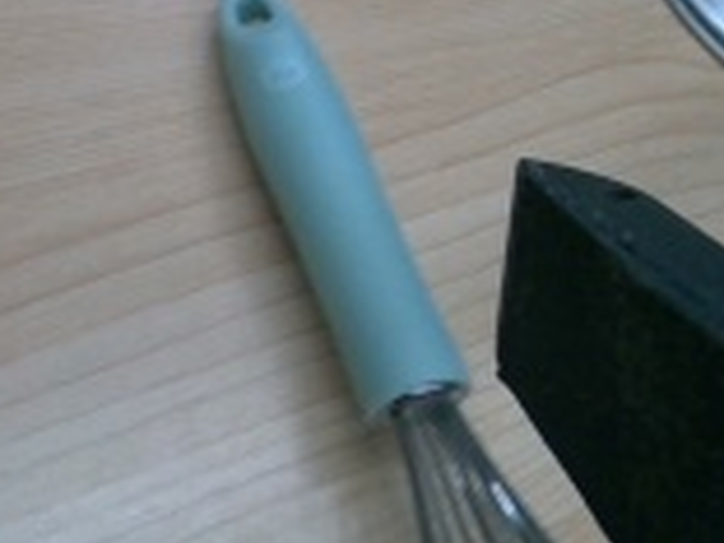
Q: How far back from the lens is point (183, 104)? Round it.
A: It's roughly 25cm from the lens.
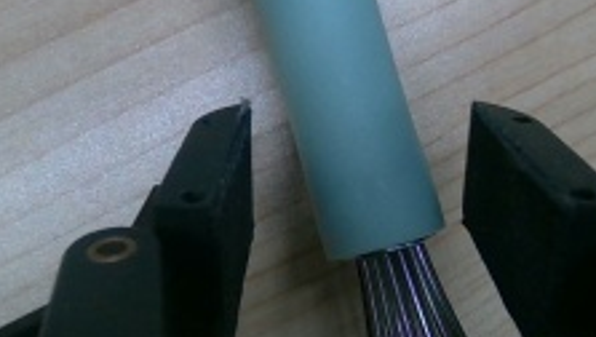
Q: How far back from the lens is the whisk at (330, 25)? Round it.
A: It's roughly 10cm from the lens.
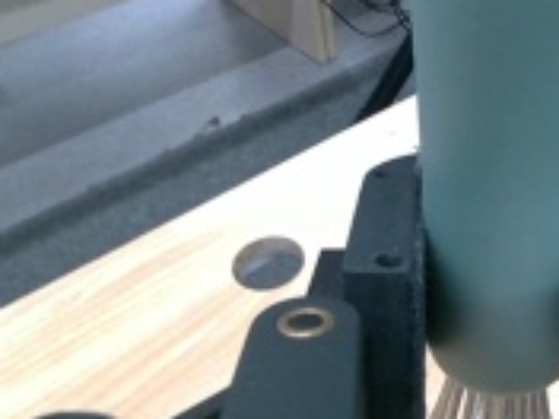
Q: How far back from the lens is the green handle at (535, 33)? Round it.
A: It's roughly 6cm from the lens.
